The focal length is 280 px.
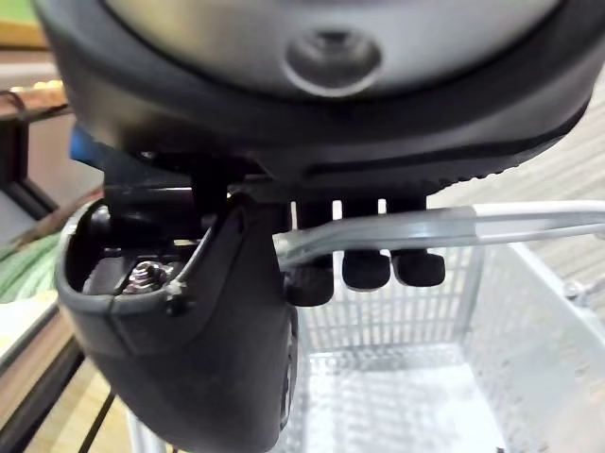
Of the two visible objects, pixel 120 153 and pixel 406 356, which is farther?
pixel 406 356

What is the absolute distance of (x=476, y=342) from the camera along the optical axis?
34.0 cm

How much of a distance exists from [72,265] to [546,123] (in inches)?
4.11

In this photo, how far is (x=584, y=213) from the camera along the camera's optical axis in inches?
3.96

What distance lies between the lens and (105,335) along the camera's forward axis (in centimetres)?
5.2

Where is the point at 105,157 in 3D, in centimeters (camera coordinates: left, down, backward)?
(4.7, -1.7, -6.5)

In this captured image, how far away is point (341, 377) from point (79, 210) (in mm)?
361

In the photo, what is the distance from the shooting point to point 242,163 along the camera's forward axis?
7.0cm

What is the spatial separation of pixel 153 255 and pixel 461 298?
1.122 feet

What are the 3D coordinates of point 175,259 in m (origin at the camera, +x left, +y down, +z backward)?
(0.031, 0.007, -0.067)

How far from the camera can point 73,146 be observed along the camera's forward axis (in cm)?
6.5

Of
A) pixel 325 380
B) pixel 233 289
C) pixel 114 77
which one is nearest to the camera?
pixel 114 77

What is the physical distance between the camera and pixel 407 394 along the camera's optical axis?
341 millimetres

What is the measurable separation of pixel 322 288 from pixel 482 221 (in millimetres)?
59

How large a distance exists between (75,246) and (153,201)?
2.2 cm

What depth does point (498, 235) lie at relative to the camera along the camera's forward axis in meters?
0.099

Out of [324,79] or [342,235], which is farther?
[342,235]

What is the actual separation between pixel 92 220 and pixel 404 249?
10.5cm

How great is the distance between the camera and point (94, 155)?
0.066 metres

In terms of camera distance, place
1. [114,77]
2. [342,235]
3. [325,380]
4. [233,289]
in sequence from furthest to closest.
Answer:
[325,380] > [342,235] > [233,289] > [114,77]

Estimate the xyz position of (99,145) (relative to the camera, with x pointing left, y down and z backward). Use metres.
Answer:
(0.048, -0.019, -0.065)

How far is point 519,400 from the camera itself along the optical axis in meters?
0.275

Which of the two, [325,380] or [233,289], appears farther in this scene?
[325,380]
